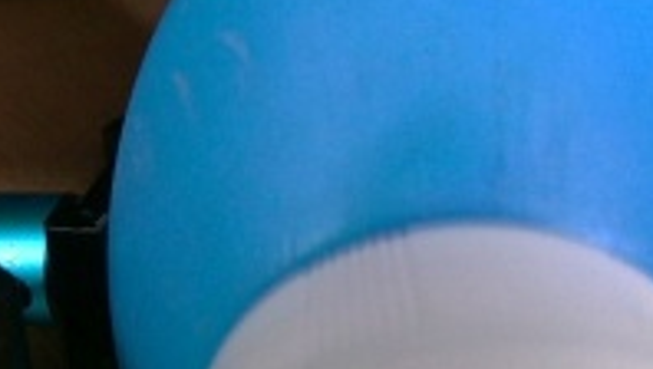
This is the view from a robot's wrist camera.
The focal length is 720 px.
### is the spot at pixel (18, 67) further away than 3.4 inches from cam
yes

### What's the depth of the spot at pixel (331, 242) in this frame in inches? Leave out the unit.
2.6

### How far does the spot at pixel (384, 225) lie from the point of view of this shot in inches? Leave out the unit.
2.6

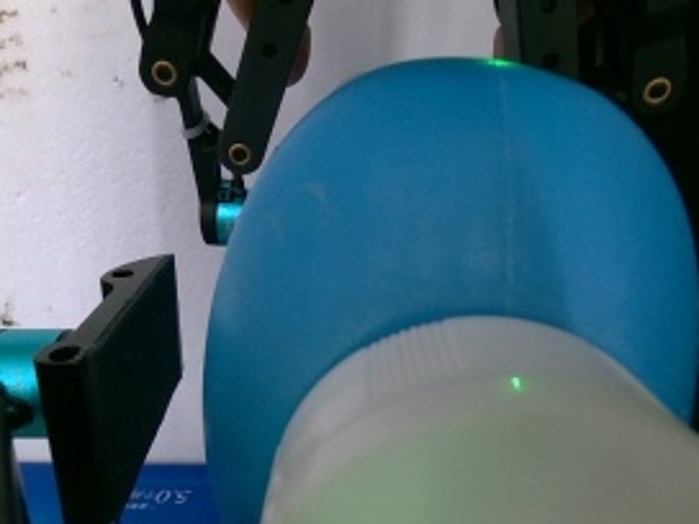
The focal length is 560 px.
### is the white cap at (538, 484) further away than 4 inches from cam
no

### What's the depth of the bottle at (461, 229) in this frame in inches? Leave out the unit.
2.7

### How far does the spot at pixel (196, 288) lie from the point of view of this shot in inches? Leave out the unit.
11.1

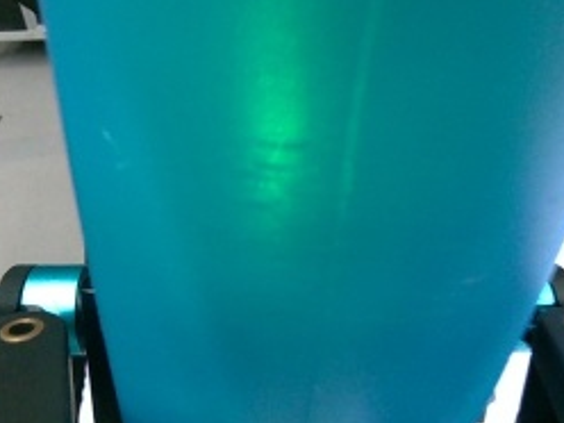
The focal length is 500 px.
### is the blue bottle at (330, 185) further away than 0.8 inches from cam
yes

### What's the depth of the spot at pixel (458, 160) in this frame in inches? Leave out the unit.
1.7

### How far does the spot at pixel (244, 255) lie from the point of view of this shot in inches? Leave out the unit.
1.9

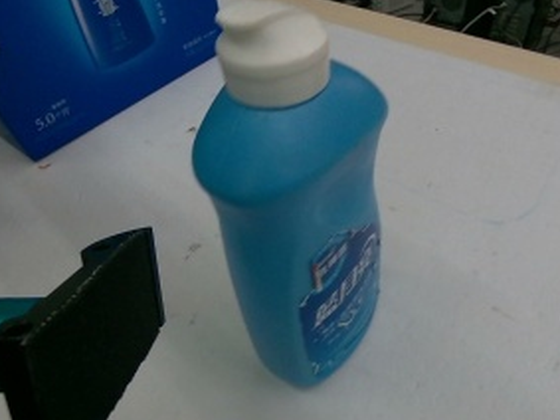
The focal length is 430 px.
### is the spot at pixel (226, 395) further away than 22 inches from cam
no

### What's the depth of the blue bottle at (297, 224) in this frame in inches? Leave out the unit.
6.2

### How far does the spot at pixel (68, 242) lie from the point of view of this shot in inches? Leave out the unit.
13.5

